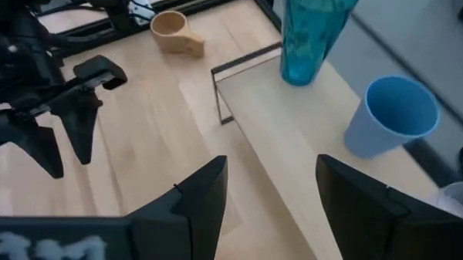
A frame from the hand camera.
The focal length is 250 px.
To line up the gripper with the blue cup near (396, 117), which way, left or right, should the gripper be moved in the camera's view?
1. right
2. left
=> 1. right
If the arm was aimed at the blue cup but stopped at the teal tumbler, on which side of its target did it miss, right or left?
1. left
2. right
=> 1. left
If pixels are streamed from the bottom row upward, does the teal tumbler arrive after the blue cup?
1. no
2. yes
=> 2. yes
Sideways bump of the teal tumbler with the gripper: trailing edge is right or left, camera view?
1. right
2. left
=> 2. left
